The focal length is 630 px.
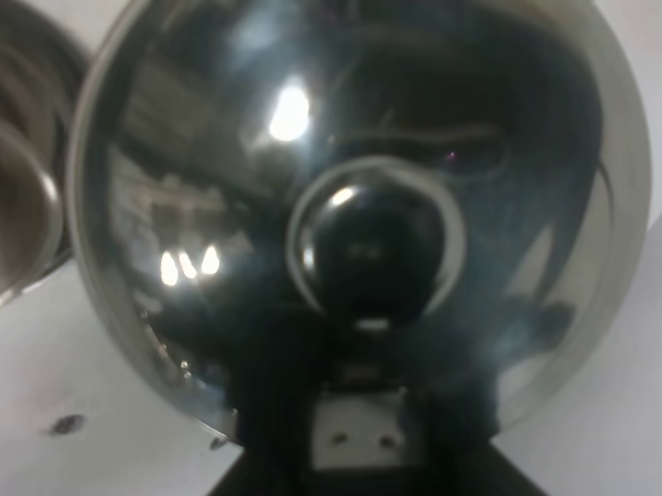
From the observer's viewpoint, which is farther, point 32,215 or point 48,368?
point 48,368

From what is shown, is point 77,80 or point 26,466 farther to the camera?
point 26,466

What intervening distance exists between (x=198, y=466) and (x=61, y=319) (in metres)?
0.123

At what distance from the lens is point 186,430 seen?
0.298 m

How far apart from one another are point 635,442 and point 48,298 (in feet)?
1.216

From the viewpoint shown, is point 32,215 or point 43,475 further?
point 43,475

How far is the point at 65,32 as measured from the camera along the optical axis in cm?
17.9

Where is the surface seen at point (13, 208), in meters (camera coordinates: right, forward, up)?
(-0.095, 0.190, 0.012)

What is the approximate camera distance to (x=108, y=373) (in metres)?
0.255

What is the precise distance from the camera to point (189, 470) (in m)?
0.315

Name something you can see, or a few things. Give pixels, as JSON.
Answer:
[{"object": "lid", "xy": [372, 249]}]

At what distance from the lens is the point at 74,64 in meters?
0.185

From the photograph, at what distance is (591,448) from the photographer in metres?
0.408

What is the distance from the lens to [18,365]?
0.758ft

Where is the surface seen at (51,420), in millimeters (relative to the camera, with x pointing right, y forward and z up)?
(-112, 253, -68)

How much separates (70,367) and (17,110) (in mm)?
105

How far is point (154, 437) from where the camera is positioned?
289 mm
